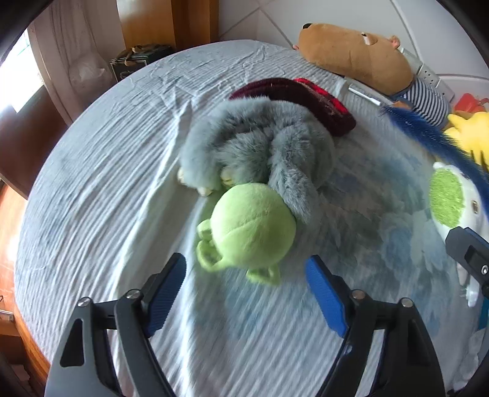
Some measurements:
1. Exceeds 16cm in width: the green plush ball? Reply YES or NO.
NO
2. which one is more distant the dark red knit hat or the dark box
the dark box
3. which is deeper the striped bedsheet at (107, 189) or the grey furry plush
the striped bedsheet
